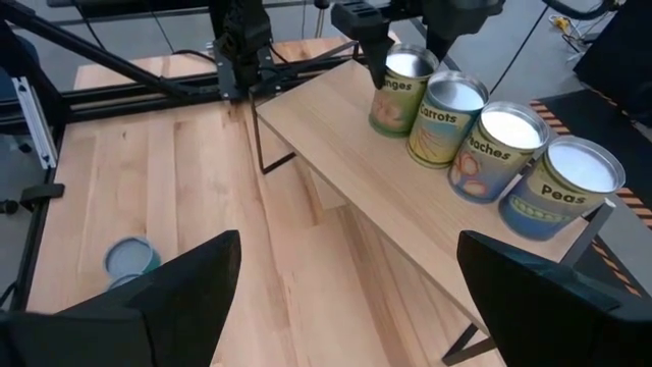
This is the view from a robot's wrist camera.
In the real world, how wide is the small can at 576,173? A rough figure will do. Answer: 6 cm
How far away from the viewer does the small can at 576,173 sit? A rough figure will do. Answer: 30 cm
